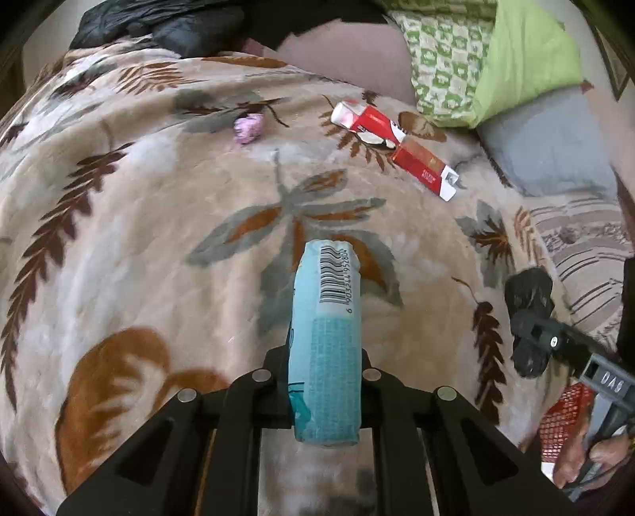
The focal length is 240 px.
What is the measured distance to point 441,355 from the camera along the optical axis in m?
0.149

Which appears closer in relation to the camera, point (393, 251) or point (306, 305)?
point (306, 305)

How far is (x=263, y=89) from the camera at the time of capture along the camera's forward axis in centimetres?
26.4

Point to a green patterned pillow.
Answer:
(476,56)

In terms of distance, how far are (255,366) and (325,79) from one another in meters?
0.475

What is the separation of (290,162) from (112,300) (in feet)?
0.566

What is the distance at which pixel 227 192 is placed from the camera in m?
0.162

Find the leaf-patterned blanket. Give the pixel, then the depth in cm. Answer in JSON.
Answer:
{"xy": [139, 206], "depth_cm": 12.9}

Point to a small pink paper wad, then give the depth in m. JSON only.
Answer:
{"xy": [248, 128], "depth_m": 0.183}

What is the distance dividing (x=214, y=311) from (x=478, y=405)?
0.199 m

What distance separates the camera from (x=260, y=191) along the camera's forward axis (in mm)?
172

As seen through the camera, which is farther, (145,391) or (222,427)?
(145,391)

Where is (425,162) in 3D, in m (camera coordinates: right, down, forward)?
(0.130, -0.122, 0.253)

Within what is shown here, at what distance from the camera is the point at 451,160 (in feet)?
1.109

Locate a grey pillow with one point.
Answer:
[548, 151]

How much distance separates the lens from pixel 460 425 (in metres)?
0.049

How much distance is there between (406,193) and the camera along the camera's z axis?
9.37 inches

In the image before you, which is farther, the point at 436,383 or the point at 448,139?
the point at 448,139

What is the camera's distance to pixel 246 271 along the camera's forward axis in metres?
0.140

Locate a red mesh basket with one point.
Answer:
(564, 425)

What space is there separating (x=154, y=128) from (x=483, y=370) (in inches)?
14.28

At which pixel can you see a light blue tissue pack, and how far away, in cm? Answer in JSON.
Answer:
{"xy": [326, 330], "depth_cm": 7.1}

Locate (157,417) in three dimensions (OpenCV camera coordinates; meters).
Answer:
(-0.048, 0.046, 0.051)
